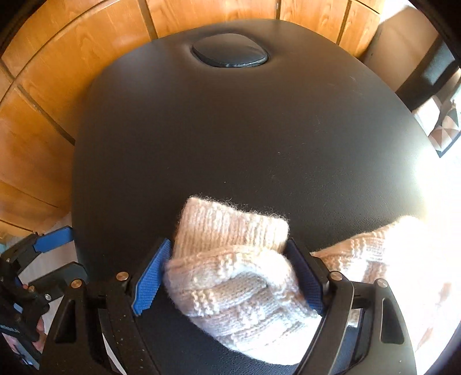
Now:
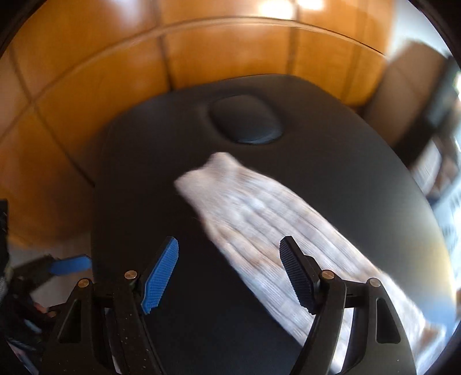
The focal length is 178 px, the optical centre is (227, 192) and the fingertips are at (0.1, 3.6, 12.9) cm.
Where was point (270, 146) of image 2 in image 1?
[255, 68]
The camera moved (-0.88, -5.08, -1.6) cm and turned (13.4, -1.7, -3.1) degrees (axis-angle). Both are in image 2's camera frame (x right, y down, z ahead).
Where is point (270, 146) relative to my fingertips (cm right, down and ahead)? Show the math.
Same point in image 1: (255, 68)
Lens distortion: too large to triangulate
Depth ≈ 24.8 cm
Right of the camera ≈ 6.3 cm
Down from the camera ≈ -6.6 cm
Offset = (right, down, depth) − fingertips = (6.3, -6.6, 24.8) − (0.1, 3.6, 12.9) = (6.2, -10.2, 11.9) cm
Between the fingers? no
